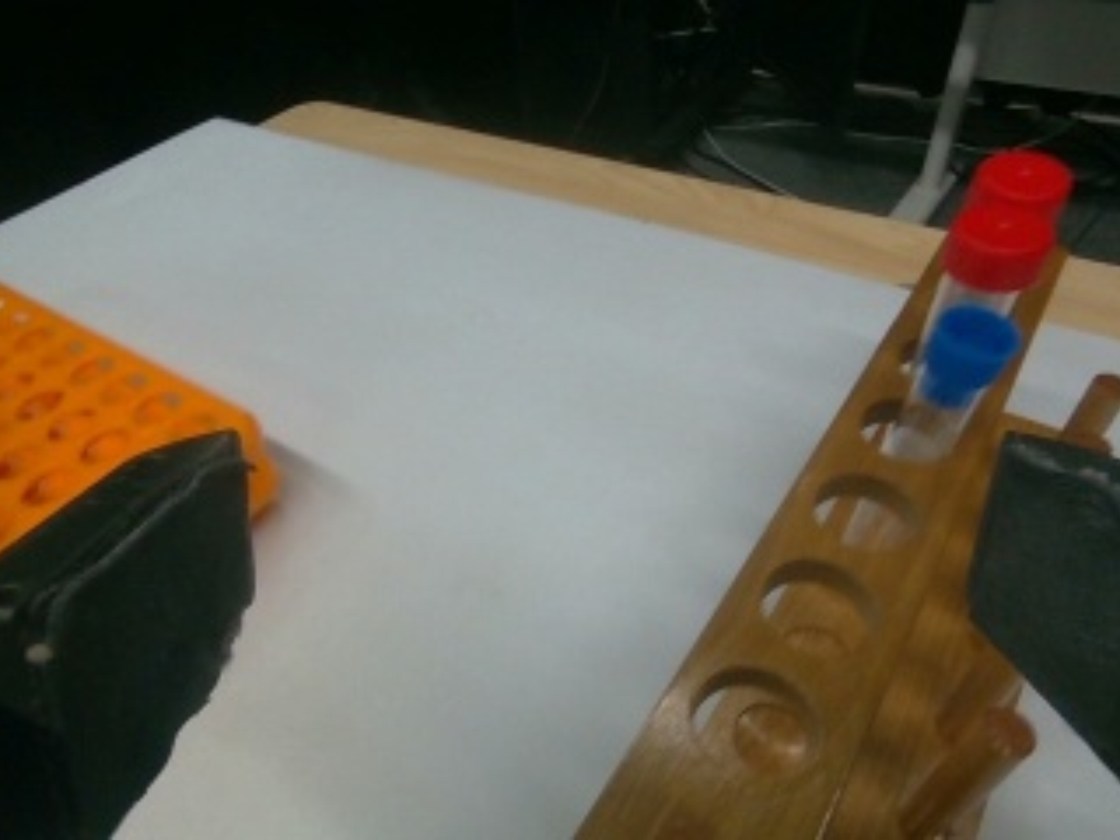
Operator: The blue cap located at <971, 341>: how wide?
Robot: 15mm.
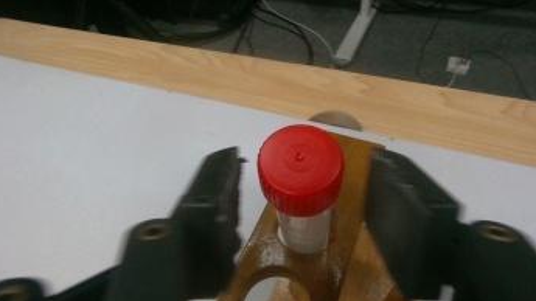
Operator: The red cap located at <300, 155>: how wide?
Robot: 19mm.
